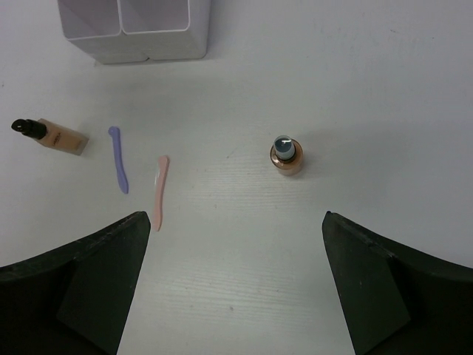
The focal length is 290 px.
Input: If this photo were printed across a two-page spread, which page would the black cap at pixel (x=32, y=129) be on, right or left?
Output: left
Input: To drag the black cap at pixel (x=32, y=129) toward the centre of the photo, which way should it be pulled, left or right?
Output: right
